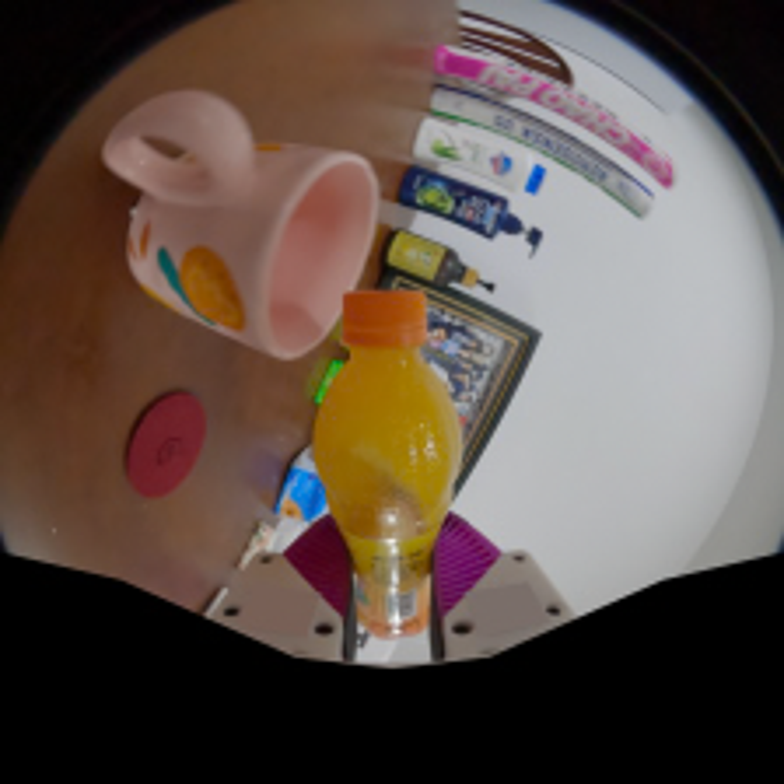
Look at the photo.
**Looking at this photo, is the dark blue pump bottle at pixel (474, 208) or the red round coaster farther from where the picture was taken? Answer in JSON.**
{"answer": "dark blue pump bottle"}

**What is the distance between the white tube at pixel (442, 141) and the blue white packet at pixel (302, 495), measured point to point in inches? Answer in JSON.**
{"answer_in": 26.3}

